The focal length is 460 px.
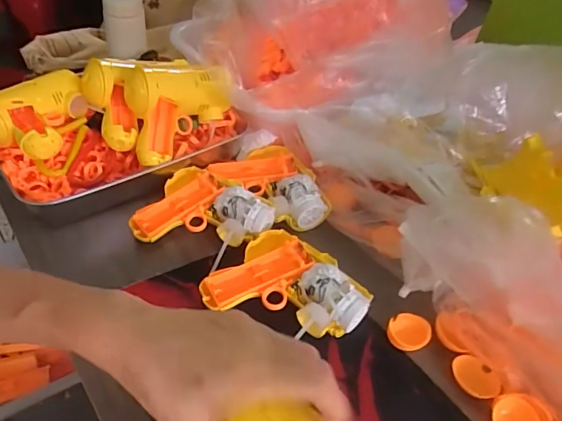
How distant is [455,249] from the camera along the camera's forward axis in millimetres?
451

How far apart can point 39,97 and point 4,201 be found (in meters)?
0.134

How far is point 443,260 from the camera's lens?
46.1 cm

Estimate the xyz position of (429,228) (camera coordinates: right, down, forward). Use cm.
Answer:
(14.2, 1.9, 46.4)

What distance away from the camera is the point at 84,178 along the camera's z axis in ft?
1.713

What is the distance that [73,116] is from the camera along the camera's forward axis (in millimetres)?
553

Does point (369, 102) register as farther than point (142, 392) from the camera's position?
Yes

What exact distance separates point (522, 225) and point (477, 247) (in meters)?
0.048

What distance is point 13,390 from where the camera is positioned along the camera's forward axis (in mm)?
586

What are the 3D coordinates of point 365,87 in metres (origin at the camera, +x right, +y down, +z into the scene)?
(0.101, -0.151, 0.590)

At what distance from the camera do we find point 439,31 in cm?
57.2

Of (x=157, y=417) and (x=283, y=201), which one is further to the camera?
(x=283, y=201)

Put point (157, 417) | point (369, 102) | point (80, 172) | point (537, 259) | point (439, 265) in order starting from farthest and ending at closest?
point (369, 102)
point (80, 172)
point (439, 265)
point (537, 259)
point (157, 417)

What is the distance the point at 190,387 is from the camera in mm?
236

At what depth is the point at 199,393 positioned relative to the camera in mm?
235

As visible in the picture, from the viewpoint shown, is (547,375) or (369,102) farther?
(369,102)

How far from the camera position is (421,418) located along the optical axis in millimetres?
429

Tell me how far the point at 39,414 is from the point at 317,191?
522 millimetres

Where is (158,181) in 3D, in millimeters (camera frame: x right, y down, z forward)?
(-148, -35, 535)

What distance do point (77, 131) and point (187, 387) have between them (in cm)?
42.2

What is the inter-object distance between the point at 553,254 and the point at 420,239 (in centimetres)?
11.6

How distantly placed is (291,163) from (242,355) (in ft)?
1.234

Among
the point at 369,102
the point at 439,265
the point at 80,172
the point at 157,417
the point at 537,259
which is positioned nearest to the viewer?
the point at 157,417
